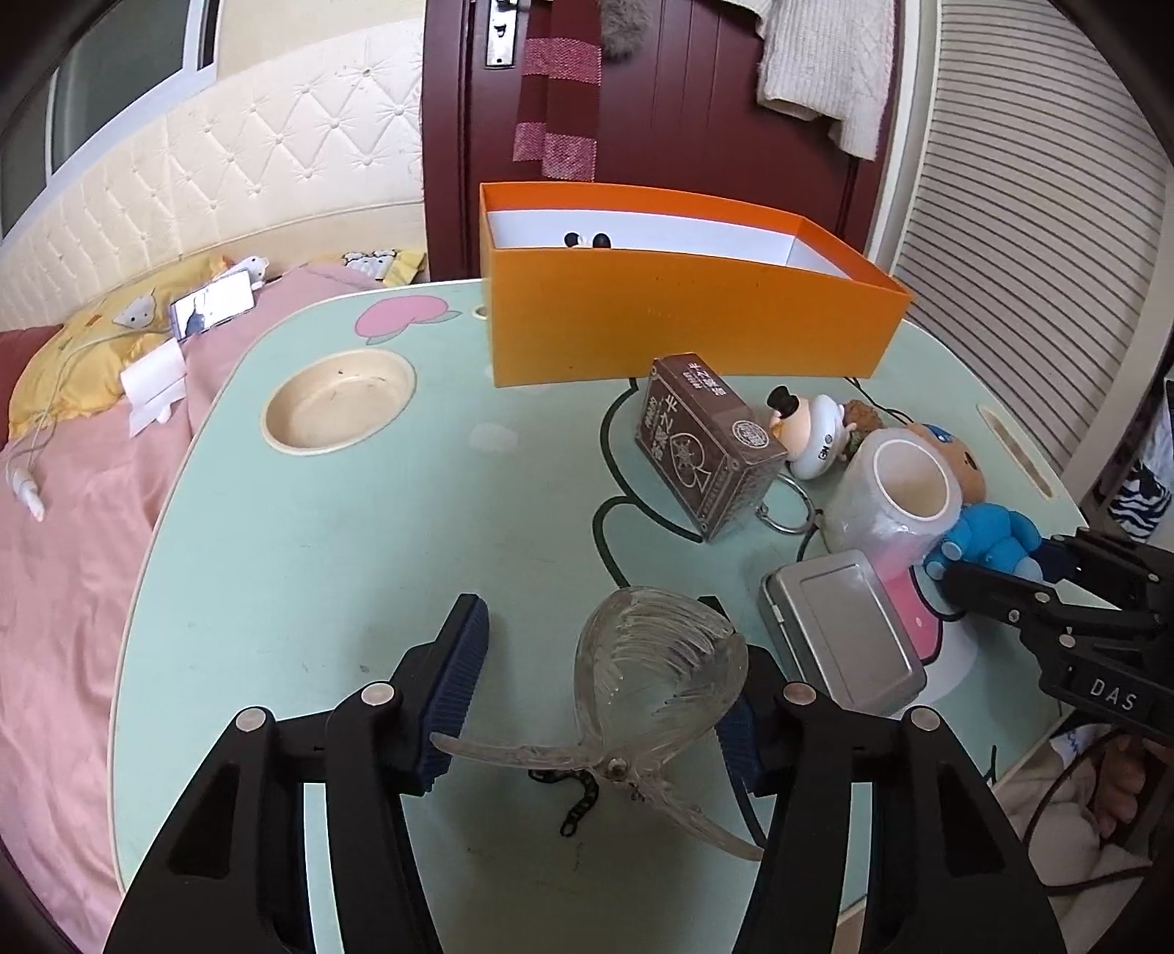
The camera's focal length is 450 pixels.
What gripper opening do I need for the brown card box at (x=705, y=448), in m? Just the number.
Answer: 0.060
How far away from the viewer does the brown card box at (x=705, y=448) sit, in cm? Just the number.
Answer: 13.8
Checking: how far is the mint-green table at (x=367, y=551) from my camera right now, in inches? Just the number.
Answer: 5.4
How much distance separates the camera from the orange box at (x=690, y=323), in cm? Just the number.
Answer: 19.0
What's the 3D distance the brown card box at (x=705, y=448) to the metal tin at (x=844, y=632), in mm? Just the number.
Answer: 71
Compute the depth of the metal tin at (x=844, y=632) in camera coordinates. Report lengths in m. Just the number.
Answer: 0.109
